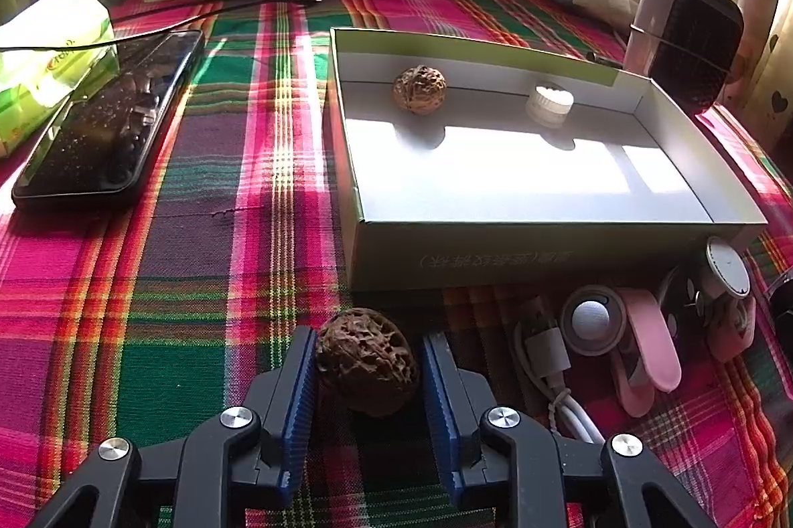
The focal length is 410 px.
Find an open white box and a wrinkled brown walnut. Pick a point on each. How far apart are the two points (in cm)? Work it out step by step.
Open white box: at (503, 240), depth ≈ 13.0 cm
Wrinkled brown walnut: at (366, 359), depth ≈ 10.2 cm
Difference across the image ≈ 5.4 cm
Depth difference = 13.0 - 10.2 = 2.8 cm
Straight-line distance = √(difference across the image² + depth difference²) = √(5.4² + 2.8²) = 6.1 cm
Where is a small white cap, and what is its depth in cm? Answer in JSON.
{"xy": [550, 103], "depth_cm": 22.0}
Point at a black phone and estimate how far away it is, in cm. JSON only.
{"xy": [114, 120], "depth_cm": 17.7}
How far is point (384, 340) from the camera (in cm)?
10.7
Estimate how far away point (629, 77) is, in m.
0.242
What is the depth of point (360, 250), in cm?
12.7
